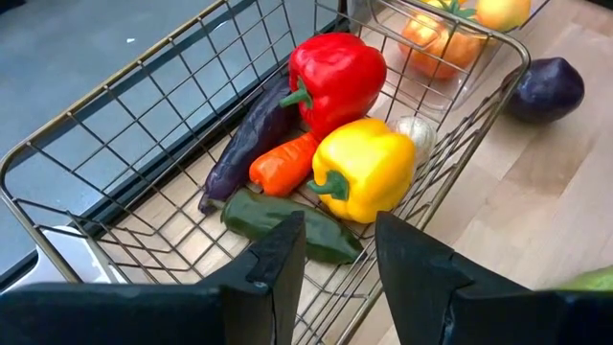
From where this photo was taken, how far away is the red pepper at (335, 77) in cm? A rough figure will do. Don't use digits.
twenty-four centimetres
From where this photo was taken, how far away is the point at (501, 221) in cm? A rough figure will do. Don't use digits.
twenty-eight centimetres
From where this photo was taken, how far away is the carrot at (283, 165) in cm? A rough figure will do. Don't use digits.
twenty-seven centimetres
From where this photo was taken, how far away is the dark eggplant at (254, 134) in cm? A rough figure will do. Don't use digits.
twenty-nine centimetres
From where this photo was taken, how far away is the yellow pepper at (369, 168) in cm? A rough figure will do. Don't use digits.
twenty-three centimetres
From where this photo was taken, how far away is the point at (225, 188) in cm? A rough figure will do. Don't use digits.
twenty-eight centimetres
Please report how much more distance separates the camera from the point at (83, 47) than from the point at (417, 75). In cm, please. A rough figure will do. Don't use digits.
one hundred eight centimetres
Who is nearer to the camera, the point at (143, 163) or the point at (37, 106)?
the point at (143, 163)
